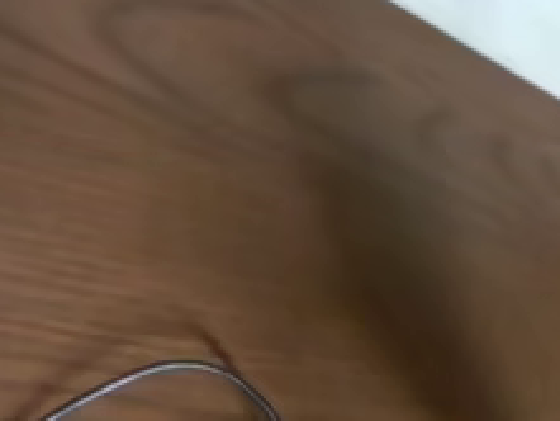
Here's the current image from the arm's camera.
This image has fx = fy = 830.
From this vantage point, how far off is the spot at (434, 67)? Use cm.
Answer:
61.9 cm
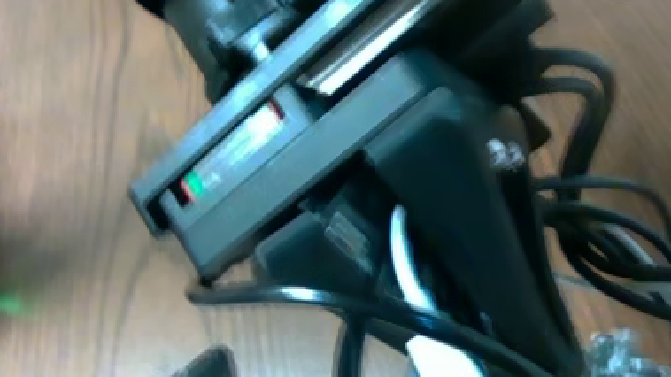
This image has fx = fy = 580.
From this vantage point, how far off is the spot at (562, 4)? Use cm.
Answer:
40.9 cm
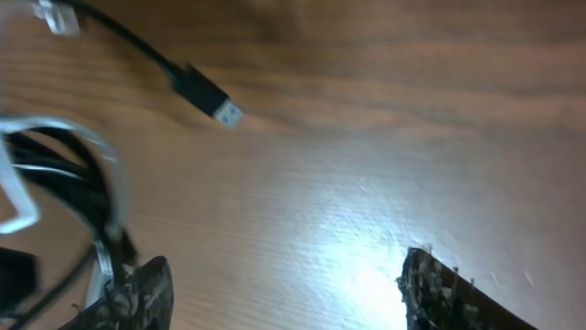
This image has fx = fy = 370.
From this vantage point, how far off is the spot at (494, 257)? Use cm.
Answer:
21.0 cm
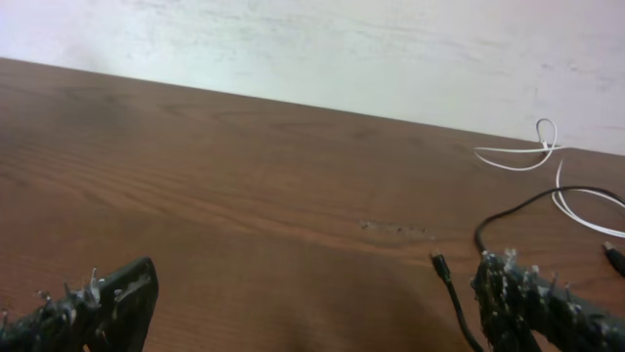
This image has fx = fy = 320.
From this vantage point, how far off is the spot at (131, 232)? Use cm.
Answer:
31.0 cm
